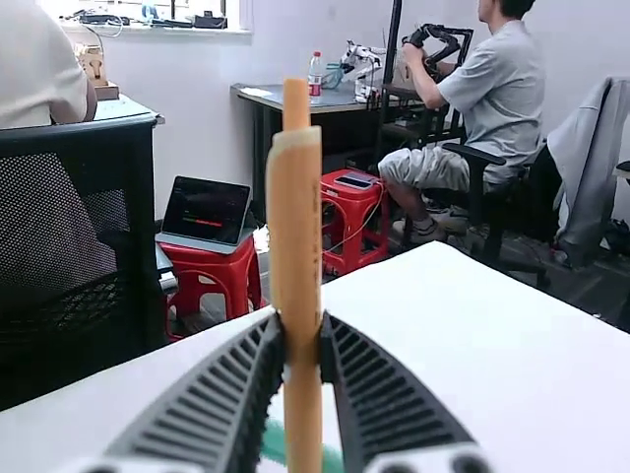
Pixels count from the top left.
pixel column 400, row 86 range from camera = 204.8 centimeters
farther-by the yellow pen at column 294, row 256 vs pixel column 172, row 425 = 3.4 centimeters
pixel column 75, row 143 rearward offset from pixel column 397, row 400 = 49.2 centimeters
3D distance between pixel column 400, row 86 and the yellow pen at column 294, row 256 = 208.8 centimeters
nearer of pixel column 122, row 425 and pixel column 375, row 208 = pixel column 122, row 425
